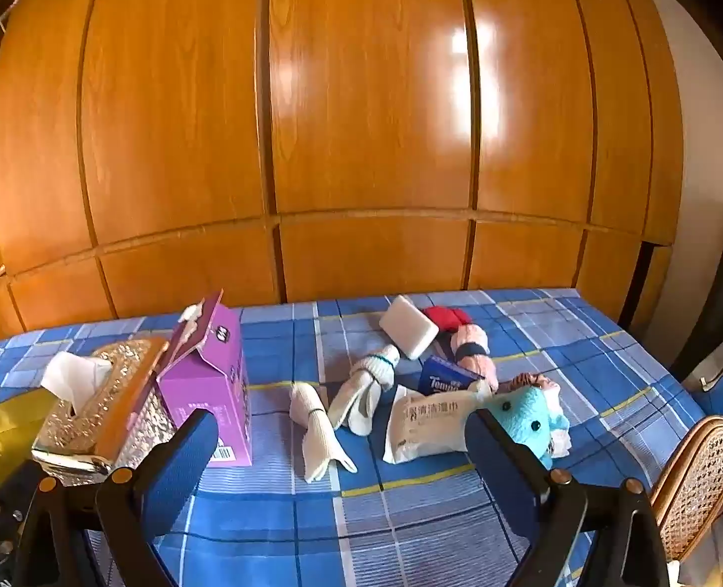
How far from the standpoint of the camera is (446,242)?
0.592 m

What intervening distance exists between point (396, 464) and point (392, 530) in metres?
0.073

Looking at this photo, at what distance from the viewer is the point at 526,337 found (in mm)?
458

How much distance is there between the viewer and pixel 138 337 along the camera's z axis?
432mm

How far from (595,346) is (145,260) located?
85.4 cm

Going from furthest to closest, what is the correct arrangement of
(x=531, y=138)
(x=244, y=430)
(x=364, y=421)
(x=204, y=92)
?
1. (x=531, y=138)
2. (x=204, y=92)
3. (x=364, y=421)
4. (x=244, y=430)

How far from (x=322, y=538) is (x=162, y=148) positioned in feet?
1.949

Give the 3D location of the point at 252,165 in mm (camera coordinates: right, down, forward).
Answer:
(-179, -220, 461)

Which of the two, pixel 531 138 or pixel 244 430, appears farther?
pixel 531 138

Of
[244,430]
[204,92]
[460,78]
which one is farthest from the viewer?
[460,78]

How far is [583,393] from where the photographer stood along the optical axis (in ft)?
1.090

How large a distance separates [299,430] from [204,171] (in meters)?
0.437

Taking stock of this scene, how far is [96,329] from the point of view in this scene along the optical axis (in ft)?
1.477

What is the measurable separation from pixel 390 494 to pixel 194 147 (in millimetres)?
564

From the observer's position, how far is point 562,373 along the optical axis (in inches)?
14.76

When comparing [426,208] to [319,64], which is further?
[426,208]

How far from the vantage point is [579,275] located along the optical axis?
70.3cm

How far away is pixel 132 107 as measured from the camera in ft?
1.163

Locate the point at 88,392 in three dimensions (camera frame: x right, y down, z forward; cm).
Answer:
(-23.3, 8.0, 17.3)

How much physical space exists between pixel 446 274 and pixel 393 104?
0.351m

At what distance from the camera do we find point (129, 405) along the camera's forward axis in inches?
7.11

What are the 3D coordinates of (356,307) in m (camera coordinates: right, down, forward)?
(-0.009, 0.025, 0.533)

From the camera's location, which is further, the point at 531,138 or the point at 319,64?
the point at 531,138
